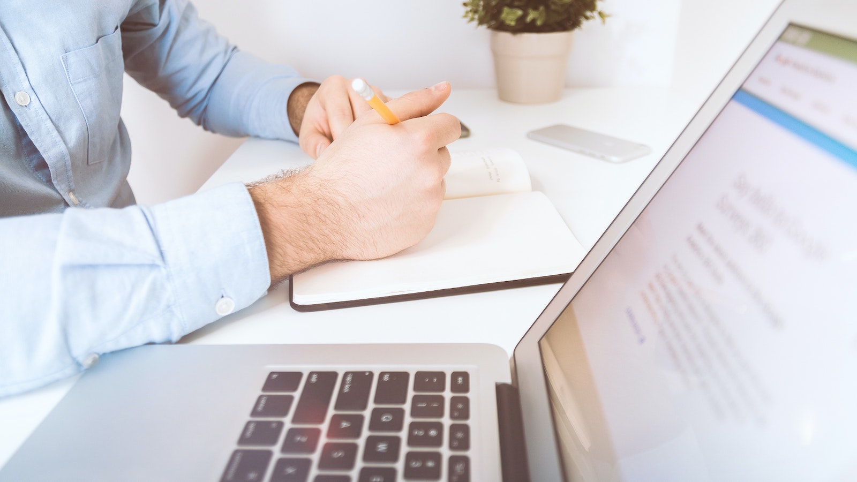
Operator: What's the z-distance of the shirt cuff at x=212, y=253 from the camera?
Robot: 15.0 inches
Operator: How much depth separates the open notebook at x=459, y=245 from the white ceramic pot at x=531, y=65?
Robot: 13.3 inches
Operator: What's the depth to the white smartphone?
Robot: 25.5 inches
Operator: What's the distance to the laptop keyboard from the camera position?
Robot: 11.2 inches
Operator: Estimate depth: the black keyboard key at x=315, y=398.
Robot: 11.9 inches
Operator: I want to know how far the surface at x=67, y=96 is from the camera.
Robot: 22.1 inches
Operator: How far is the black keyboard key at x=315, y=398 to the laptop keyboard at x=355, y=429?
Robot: 1.1 inches
